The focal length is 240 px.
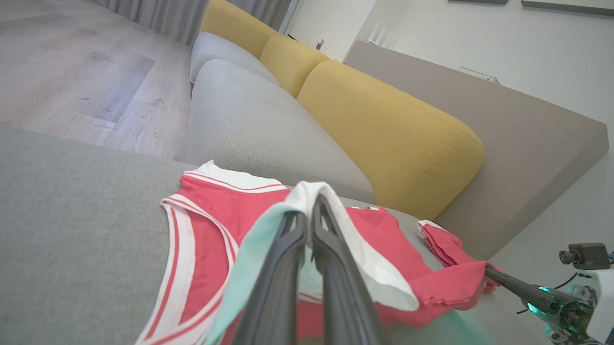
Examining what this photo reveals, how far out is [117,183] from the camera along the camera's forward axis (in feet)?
0.793

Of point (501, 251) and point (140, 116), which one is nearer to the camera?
point (501, 251)

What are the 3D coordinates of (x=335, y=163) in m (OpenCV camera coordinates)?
(0.092, -0.062, 0.753)

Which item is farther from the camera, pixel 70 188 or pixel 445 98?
pixel 445 98

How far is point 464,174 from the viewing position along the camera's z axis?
835 mm

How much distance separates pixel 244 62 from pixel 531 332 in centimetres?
182.0

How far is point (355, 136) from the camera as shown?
1.037 meters

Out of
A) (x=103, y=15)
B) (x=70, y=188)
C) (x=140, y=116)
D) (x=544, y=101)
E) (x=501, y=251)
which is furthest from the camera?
(x=103, y=15)

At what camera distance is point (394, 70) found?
1354mm

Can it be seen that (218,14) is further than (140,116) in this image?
Yes

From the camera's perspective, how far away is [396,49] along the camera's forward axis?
1.729m

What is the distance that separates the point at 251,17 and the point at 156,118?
1791 mm

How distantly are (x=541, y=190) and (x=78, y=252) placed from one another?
1089mm

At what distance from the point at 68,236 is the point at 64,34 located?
2.040 m

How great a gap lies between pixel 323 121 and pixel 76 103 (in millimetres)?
1083

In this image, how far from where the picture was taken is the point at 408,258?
1.278 feet

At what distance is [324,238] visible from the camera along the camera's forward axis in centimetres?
8.1

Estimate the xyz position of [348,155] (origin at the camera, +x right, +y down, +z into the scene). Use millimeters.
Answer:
(184, -120, 1039)

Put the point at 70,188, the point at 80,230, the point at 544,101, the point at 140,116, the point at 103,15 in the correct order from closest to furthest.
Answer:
1. the point at 80,230
2. the point at 70,188
3. the point at 544,101
4. the point at 140,116
5. the point at 103,15

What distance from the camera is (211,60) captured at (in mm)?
1268

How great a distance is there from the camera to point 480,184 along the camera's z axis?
870 mm

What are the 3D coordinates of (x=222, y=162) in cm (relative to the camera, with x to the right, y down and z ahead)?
(-19.6, -4.7, 54.3)

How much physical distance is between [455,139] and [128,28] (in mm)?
2936
